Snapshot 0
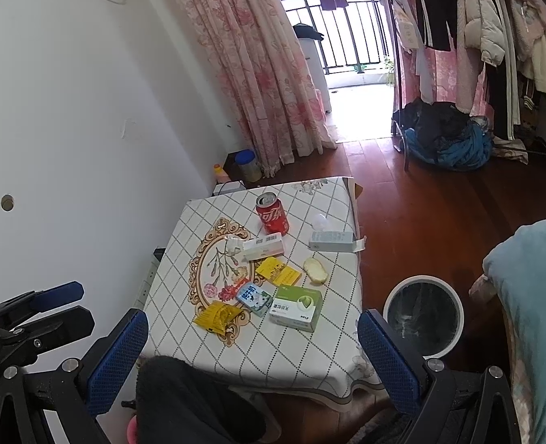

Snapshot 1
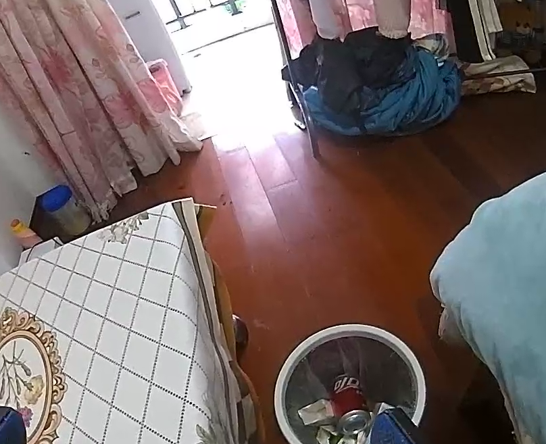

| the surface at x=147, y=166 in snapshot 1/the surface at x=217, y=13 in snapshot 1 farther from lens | the surface at x=217, y=13 in snapshot 1 |
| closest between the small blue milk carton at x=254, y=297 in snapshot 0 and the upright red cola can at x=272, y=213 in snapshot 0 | the small blue milk carton |
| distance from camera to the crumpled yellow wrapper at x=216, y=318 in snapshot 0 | 18.7 in |
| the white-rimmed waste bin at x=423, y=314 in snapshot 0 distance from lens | 26.1 in |
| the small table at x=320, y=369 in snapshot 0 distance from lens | 15.3 in |
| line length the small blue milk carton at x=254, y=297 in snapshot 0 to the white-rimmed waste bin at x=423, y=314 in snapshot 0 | 22.6 in |
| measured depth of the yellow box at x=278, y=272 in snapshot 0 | 21.6 in |
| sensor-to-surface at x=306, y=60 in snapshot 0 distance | 64.7 in |
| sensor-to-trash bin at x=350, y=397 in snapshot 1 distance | 27.5 in |
